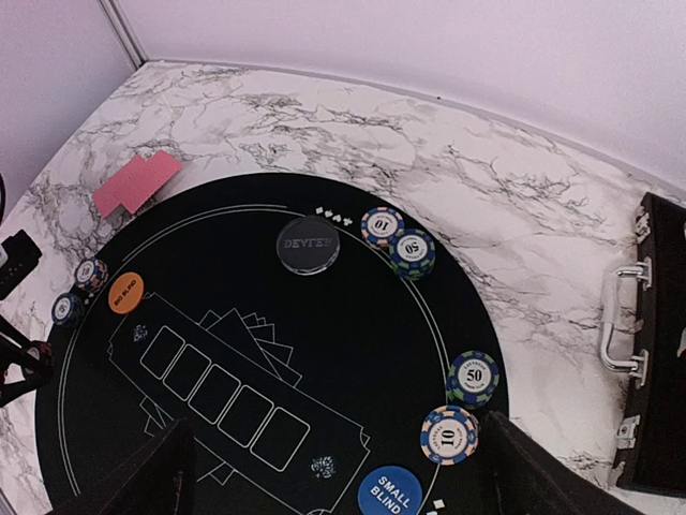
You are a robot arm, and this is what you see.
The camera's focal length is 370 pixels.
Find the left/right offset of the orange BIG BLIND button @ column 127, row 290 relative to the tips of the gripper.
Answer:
Left by 224 mm.
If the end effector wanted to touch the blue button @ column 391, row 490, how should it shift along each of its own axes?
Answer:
Right by 42 mm; down by 173 mm; forward by 73 mm.
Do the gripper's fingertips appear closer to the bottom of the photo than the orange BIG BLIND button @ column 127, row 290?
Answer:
Yes.
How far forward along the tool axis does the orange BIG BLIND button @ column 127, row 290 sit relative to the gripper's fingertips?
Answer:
About 244 mm.
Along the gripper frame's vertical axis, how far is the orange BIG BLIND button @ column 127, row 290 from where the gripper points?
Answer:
Down by 102 mm.
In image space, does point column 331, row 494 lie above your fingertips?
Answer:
No.
